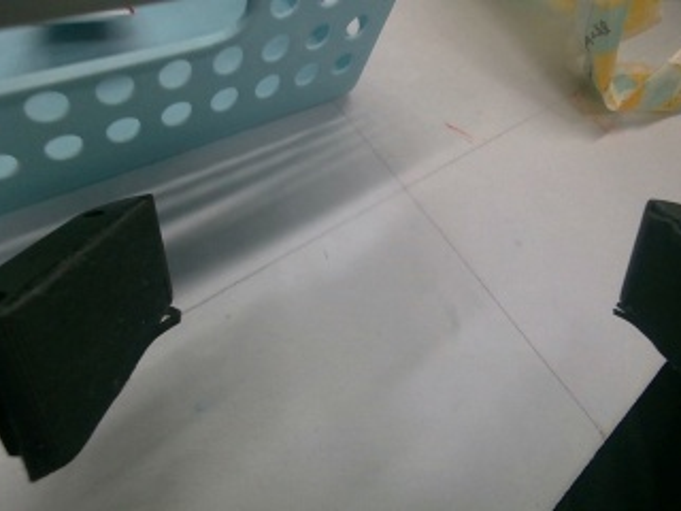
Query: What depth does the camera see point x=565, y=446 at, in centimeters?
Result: Its depth is about 14.2 cm.
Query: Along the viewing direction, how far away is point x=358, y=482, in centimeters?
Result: Point x=358, y=482 sits about 12.4 cm away.
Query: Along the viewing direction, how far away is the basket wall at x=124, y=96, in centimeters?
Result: It's roughly 11.6 cm from the lens.
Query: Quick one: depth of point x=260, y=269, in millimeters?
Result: The camera is 143 mm from point x=260, y=269.
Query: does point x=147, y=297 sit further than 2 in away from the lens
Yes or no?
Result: Yes
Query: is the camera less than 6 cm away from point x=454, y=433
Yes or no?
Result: No
